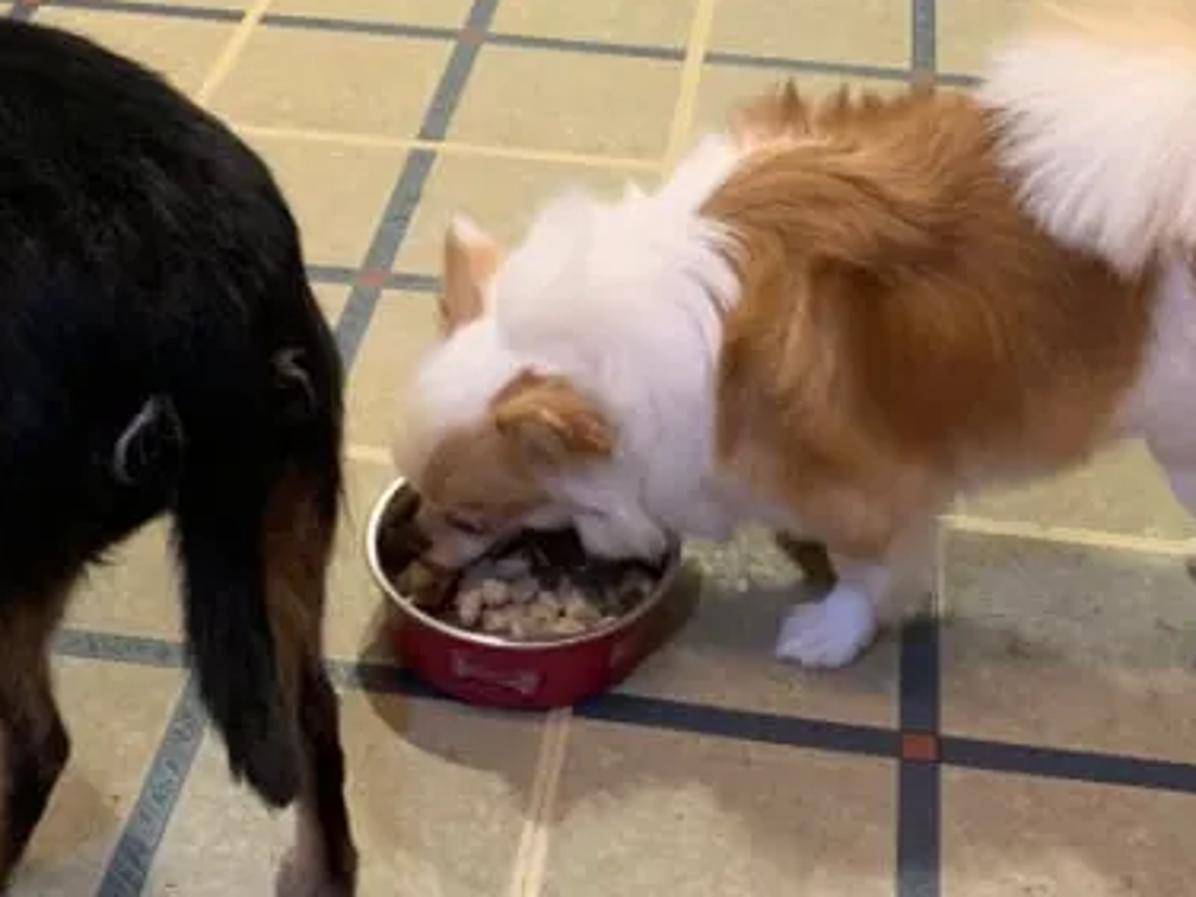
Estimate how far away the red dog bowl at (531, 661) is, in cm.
153.5
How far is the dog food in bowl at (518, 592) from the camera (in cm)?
159.4
